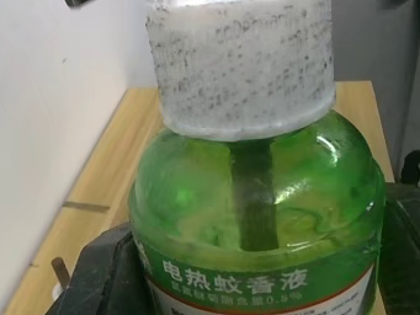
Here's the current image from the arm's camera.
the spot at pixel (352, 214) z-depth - 7.1 centimeters
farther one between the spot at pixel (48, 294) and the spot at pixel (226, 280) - The spot at pixel (48, 294)
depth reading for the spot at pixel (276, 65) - 6.3 centimeters
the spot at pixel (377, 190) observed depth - 7.5 centimeters
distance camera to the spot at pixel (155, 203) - 7.6 centimeters
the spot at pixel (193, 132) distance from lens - 6.9 centimeters
